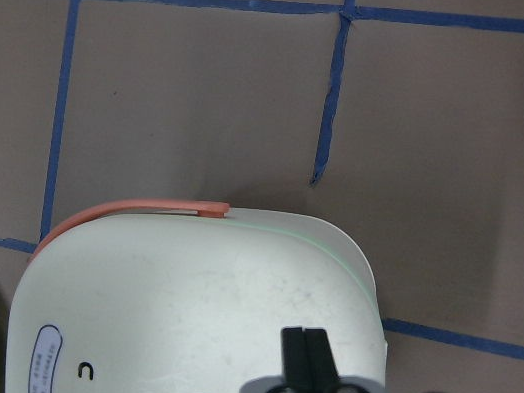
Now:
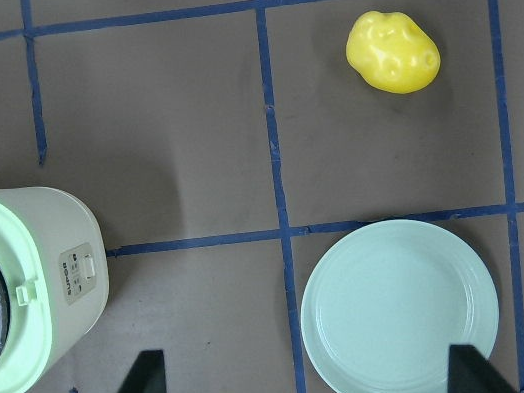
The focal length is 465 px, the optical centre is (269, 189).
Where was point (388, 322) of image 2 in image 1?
out of view
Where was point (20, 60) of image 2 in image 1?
[325, 45]
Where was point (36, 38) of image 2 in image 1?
[355, 21]
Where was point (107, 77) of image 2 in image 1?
[435, 93]
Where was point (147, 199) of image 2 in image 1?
[441, 268]
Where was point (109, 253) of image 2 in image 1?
hidden
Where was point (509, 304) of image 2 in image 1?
out of view
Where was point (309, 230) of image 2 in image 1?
out of view
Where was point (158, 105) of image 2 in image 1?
[496, 147]
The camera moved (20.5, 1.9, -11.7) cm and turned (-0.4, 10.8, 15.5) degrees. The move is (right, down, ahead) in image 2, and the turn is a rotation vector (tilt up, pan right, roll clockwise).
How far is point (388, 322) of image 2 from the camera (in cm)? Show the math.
In image 1: out of view, so can't triangulate
Depth by eye ≈ 49.3 cm
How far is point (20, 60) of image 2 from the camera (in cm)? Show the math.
In image 1: (325, 45)
Lens distortion: small
With the camera's turn undone = (325, 45) rotated by (0.4, -10.8, -15.5) degrees = (197, 43)
Disparity in x = 197 - 20 = 177 px
Pixels from centre = 197 - 269 = -72 px
Depth = (focal length * move right - pixels from centre * move ahead) / disparity = (465 * 20.5 - (-72) * (-11.7)) / 177 = (9532.5 - 842.4) / 177 = 8690.1 / 177 = 49.1 cm
